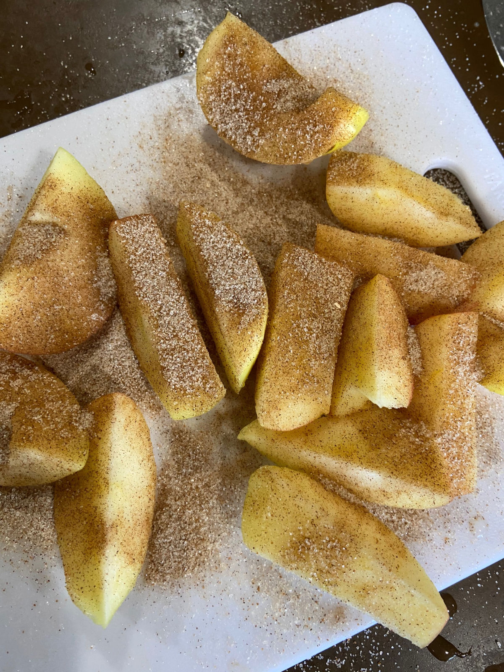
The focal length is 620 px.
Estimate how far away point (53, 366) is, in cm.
21.3
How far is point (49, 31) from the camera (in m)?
0.244
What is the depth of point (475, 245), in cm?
22.6
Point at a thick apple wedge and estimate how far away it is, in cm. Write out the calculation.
Position in the image: (107, 510)
Endpoints: (93, 619), (123, 395)
Span in pixels = √((123 − 93)² + (619 − 395)²) = 226 px
Actual span ≈ 7.0 cm
Depth = focal length × actual span / span in pixels = 620 × 7.0 / 226 = 19.2 cm
